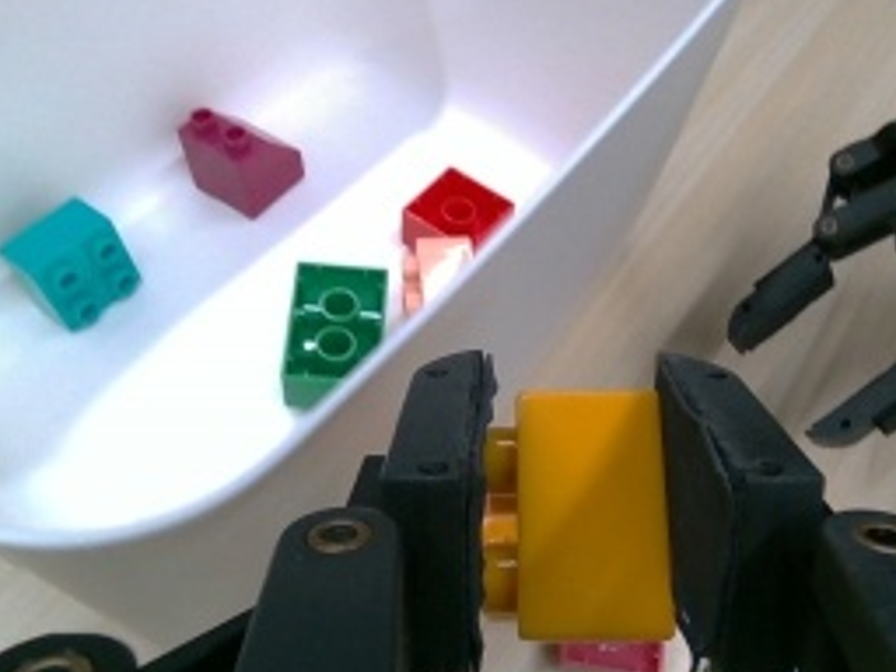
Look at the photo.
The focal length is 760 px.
Prompt: If I flick the teal brick at column 68, row 253 sideways toward whichever left-or-right border of the image is farthest, does it go left or right?
Response: Right

Prompt: Turn the image a quarter turn anticlockwise: which of the yellow brick at column 593, row 495 or the teal brick at column 68, row 253 is then nearer the right-hand edge?
Response: The yellow brick

Prompt: If the yellow brick at column 593, row 495 slides left in the image, does the sideways gap between it and the teal brick at column 68, row 253 get smaller?
Response: Yes

Prompt: A person stands in front of the camera, facing it. Which of their hands, left or right, is nearer to the yellow brick at column 593, row 495?
Response: Left

